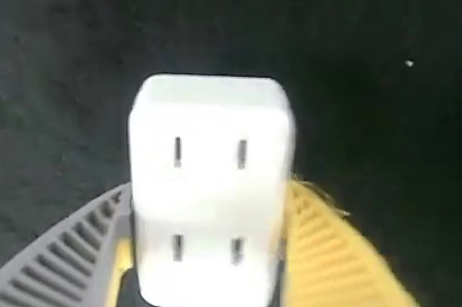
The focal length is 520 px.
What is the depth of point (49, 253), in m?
0.100
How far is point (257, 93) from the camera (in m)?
0.106
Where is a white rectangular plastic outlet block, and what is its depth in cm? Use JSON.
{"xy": [213, 138], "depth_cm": 10.4}
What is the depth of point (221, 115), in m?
0.103
